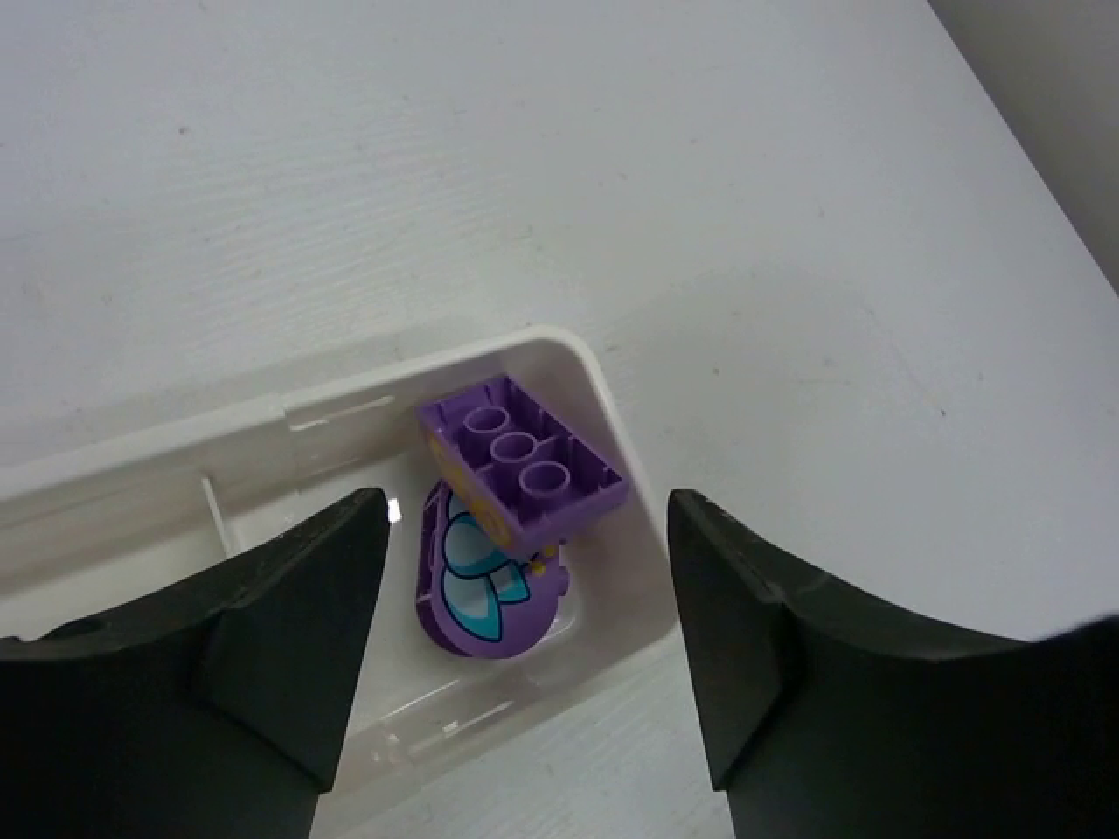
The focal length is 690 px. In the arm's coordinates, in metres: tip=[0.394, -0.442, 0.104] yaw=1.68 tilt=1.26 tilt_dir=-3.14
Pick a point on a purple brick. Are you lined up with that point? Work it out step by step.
Purple brick: pixel (534, 485)
Spot straight below the gripper: (495, 537)
Error right in the image ~ 0.011 m
Error up in the image ~ 0.015 m
Image right, in the arm's axes = (cos(yaw), sin(yaw)) = (cos(1.68), sin(1.68)) = (-0.109, 0.994)
Image up, in the arm's axes = (-sin(yaw), cos(yaw)) = (-0.994, -0.109)
Move = error right * image right + error up * image up = 0.011 * (-0.109, 0.994) + 0.015 * (-0.994, -0.109) = (-0.016, 0.009) m
New position = tip + move = (0.394, -0.442) + (-0.016, 0.009) = (0.378, -0.433) m
Distance to move = sqrt((-0.016)**2 + 0.009**2) = 0.018 m
Lined up (within 0.02 m)? 0.018 < 0.02, so yes
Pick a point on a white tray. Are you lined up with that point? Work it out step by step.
White tray: pixel (107, 523)
Spot straight below the gripper: (495, 537)
Error right in the image ~ -0.098 m
Error up in the image ~ 0.002 m
Image right, in the arm's axes = (cos(yaw), sin(yaw)) = (cos(1.68), sin(1.68)) = (-0.109, 0.994)
Image up, in the arm's axes = (-sin(yaw), cos(yaw)) = (-0.994, -0.109)
Move = error right * image right + error up * image up = -0.098 * (-0.109, 0.994) + 0.002 * (-0.994, -0.109) = (0.009, -0.098) m
New position = tip + move = (0.394, -0.442) + (0.009, -0.098) = (0.403, -0.540) m
Distance to move = sqrt(0.009**2 + (-0.098)**2) = 0.098 m
Lined up (within 0.02 m)? 0.098 >= 0.02, so no
